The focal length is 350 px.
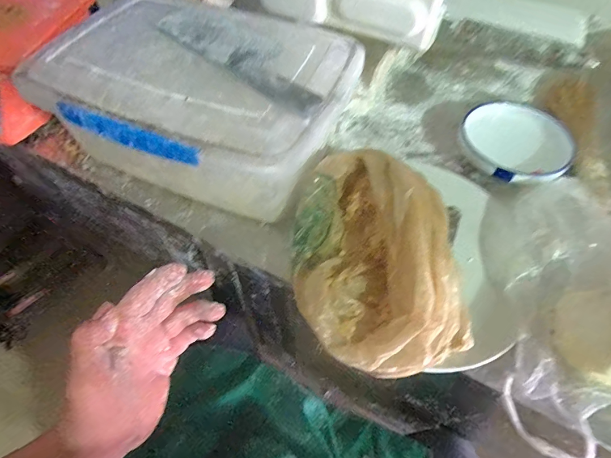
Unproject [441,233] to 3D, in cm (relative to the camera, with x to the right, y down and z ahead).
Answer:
(14.9, 0.4, 39.1)

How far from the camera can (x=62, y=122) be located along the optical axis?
1.839 feet

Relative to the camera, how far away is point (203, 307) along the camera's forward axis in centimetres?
33.7

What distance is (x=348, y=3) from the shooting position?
1.858 feet

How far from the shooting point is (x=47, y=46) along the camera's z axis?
0.449 metres

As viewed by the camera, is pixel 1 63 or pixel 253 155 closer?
pixel 253 155

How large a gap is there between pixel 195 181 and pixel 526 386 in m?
0.449

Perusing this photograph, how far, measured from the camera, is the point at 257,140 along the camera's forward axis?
14.75 inches

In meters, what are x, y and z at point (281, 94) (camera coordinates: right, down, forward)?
(-0.026, -0.147, 0.380)

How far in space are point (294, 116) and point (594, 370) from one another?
0.424 meters

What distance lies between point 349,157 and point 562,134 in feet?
1.239

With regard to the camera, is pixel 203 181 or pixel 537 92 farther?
pixel 537 92

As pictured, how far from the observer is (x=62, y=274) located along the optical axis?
3.694 ft

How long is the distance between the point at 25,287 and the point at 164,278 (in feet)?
3.550

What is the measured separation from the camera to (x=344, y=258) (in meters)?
0.440

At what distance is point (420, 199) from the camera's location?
40.7 centimetres

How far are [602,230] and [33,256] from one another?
4.388 ft

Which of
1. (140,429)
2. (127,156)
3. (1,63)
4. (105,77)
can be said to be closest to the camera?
(140,429)

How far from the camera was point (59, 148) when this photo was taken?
55.8 centimetres

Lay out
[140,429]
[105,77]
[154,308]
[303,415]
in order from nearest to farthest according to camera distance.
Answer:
[140,429] → [154,308] → [105,77] → [303,415]

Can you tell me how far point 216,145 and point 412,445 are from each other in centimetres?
57.1

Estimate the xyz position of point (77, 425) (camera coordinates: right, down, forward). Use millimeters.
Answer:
(-157, 135, 243)

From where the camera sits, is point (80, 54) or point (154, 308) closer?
point (154, 308)
